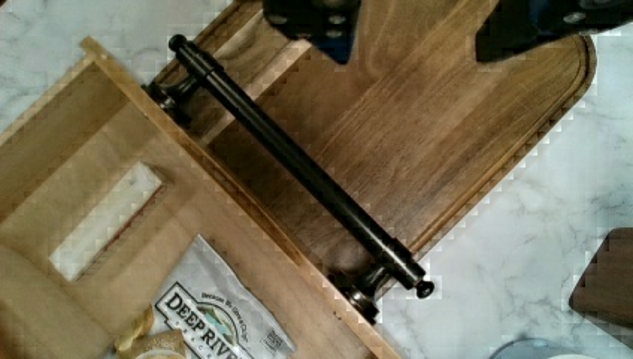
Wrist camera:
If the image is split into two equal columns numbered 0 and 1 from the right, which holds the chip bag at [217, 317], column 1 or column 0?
column 1
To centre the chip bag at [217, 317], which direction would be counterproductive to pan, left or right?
right
